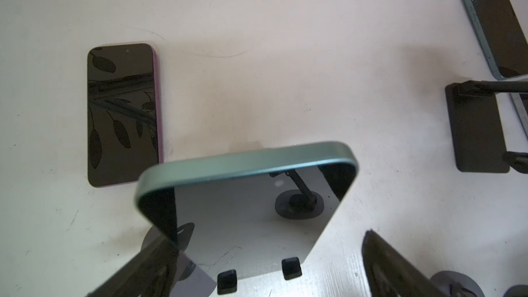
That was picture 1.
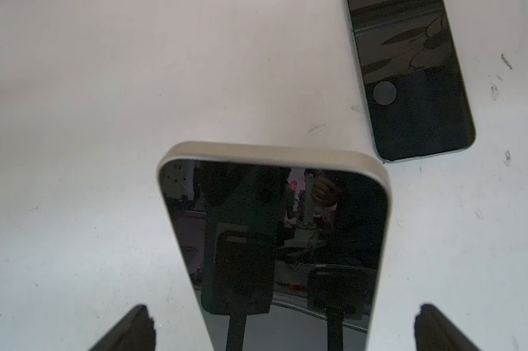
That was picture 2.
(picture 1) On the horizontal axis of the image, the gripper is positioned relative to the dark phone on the right.
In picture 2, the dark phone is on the right.
